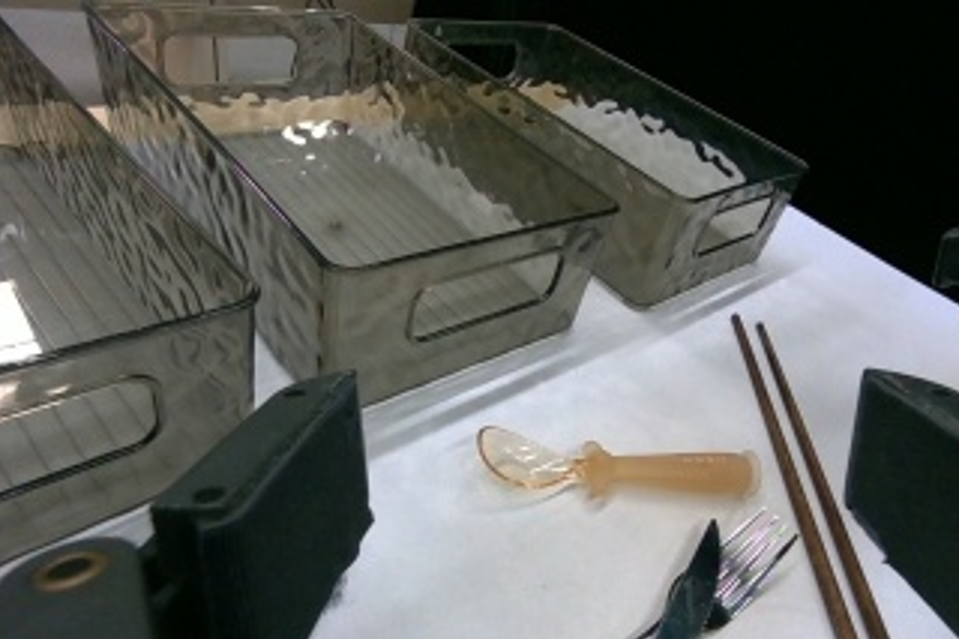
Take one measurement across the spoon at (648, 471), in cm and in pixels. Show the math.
True span ~ 12.3 cm
Endpoints: (482, 455), (756, 482)
Span in pixels = sqrt((756 - 482)**2 + (482 - 455)**2) = 275 px
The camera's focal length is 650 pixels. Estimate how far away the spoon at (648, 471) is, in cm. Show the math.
Distance from the camera = focal length * true span / span in pixels = 650 * 12.3 / 275 = 29.1 cm
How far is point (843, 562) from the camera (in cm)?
28.4
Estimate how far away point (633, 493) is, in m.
0.282
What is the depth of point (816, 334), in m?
0.428
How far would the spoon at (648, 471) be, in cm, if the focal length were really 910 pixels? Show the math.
Distance from the camera = focal length * true span / span in pixels = 910 * 12.3 / 275 = 40.7 cm
